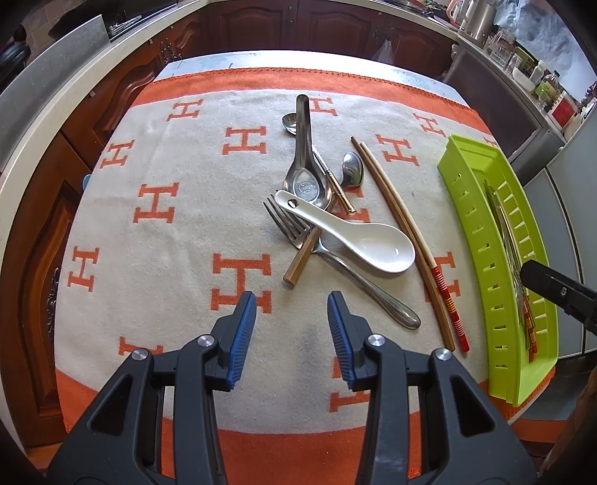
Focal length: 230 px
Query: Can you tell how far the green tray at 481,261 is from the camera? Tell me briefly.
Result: 16.8 centimeters, roughly.
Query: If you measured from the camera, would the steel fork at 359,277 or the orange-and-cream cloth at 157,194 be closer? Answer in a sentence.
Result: The steel fork sits closer.
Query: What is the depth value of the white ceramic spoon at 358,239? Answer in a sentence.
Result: It's about 18.1 centimeters away.
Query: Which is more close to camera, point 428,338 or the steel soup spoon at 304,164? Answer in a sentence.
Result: It looks like point 428,338 is nearer.
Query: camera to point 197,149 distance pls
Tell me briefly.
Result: Maybe 21.7 centimeters.
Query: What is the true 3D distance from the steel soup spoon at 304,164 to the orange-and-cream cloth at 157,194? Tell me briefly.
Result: Just about 14.5 centimeters.
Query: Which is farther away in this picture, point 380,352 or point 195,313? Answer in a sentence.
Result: Point 195,313 is the farther one.
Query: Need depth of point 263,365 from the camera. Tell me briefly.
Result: Close to 14.1 centimeters.
